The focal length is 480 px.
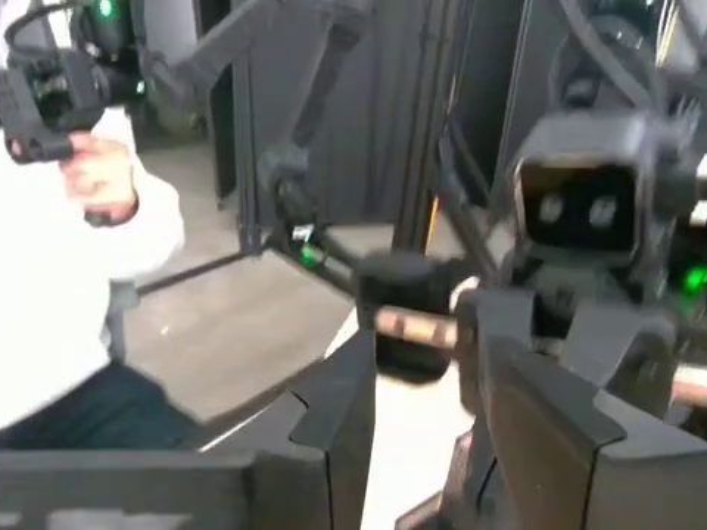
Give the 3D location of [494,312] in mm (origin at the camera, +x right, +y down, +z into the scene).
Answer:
(50, 17, 166)

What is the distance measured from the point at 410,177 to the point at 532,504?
0.480 meters

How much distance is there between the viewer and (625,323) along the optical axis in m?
0.148

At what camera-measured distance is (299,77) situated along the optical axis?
2.217 m

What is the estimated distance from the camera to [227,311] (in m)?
2.018

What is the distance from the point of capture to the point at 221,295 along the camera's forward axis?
6.932 feet

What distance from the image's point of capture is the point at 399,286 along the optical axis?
0.183m

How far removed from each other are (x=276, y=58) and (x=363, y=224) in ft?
3.091

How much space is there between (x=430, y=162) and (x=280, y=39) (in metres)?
1.883

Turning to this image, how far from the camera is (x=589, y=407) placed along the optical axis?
2.60 inches

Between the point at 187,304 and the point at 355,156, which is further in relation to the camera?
the point at 355,156

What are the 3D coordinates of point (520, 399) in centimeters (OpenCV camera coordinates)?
(2.8, 2.3, 7.8)

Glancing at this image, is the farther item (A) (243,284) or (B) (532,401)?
(A) (243,284)

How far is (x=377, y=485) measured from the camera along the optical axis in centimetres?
43.3

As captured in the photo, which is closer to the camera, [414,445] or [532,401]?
[532,401]

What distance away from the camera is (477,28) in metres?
2.298

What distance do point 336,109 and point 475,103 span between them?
74.9 centimetres
